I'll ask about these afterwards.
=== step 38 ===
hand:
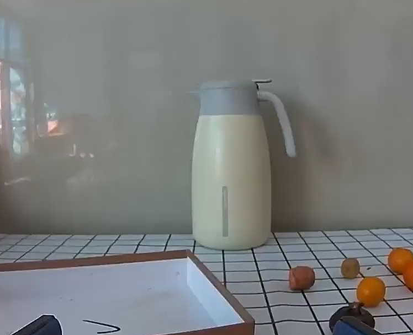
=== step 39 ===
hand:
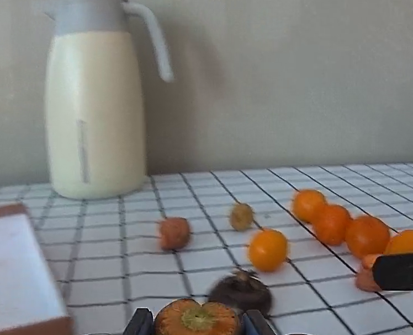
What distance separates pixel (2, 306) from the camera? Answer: 10.3 inches
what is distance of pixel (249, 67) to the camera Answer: 26.3 inches
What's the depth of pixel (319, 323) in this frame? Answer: 10.0 inches
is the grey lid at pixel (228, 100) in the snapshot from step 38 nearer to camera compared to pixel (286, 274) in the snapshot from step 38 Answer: No
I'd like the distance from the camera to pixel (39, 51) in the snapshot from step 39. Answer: 23.5 inches
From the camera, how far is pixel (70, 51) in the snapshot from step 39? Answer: 19.0 inches
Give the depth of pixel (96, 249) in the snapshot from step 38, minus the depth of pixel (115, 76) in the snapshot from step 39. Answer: 6.4 inches
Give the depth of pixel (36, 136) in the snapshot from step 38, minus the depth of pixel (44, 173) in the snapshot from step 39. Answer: 6.2 inches
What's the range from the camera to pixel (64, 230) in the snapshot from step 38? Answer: 31.5 inches
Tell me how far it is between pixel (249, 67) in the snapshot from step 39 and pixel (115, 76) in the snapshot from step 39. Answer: 9.9 inches
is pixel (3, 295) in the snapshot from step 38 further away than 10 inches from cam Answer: Yes
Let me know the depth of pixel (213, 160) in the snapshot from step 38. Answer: 25.4 inches
